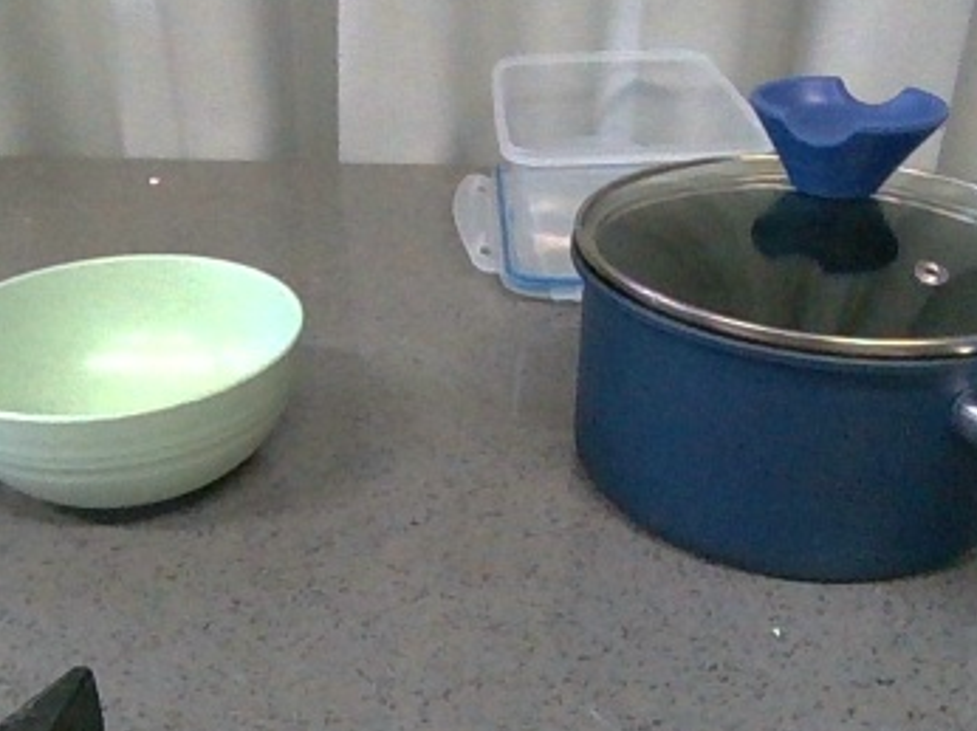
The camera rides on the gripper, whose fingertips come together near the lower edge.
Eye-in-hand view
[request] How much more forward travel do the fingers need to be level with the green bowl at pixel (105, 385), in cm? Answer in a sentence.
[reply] Only counting the approach direction, the green bowl at pixel (105, 385) is forward of the fingertip plane by 32.8 cm.
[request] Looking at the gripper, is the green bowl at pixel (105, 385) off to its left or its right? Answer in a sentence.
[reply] For alignment with the green bowl at pixel (105, 385), the direction of travel is left.
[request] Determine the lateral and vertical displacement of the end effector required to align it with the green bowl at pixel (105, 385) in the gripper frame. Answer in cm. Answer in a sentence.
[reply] In the end effector's frame, pointing the fingers straight at the green bowl at pixel (105, 385) calls for a shift of 14.8 cm left and 13.5 cm down.
